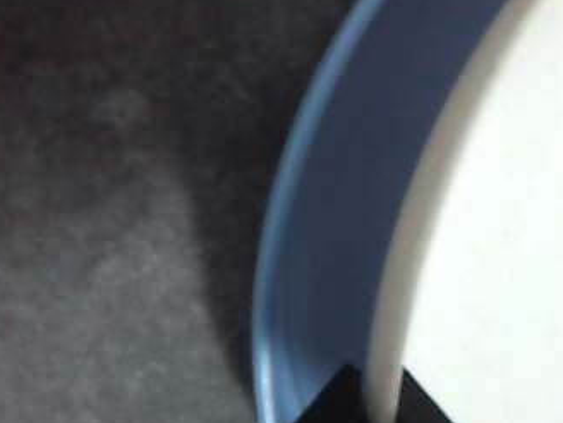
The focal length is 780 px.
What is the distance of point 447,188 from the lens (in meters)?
0.093

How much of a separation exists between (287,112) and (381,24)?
0.026m

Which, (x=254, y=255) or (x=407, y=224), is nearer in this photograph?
(x=407, y=224)

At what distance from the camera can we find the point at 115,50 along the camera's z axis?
0.464 feet

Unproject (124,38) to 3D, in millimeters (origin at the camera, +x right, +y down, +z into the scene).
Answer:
(-27, -30, 141)

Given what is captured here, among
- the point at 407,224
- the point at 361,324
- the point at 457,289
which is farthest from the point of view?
the point at 361,324

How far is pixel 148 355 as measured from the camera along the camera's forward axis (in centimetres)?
16.0

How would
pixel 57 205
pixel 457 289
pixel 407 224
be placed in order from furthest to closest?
pixel 57 205 > pixel 457 289 > pixel 407 224

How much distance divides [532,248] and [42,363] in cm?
9.3

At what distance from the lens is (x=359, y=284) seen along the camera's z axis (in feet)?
0.545

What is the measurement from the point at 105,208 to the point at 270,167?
3.3 cm

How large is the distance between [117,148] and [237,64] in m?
0.027

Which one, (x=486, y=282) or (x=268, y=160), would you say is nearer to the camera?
(x=486, y=282)

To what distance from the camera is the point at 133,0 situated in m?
0.140

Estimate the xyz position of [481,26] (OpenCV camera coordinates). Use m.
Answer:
(0.042, -0.039, 0.162)

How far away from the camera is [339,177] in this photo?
0.160 m

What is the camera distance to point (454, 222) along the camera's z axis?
12.0cm

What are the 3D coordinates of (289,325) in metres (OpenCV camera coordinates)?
(0.002, 0.024, 0.164)

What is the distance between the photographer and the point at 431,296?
0.120 metres

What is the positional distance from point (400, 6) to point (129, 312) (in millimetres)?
81

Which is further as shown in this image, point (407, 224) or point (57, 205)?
point (57, 205)

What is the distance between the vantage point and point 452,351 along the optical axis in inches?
5.01
